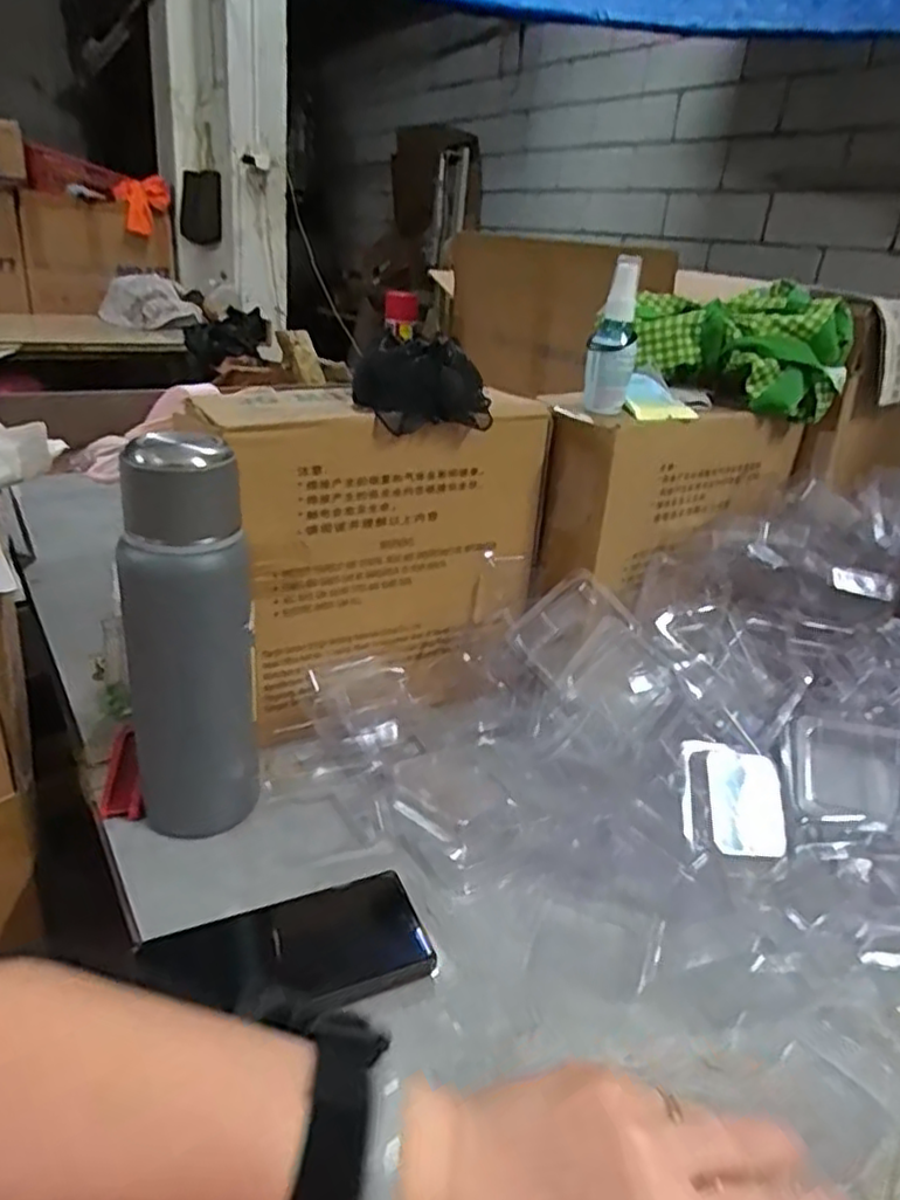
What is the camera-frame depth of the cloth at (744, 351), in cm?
73.4
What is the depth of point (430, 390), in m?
0.570
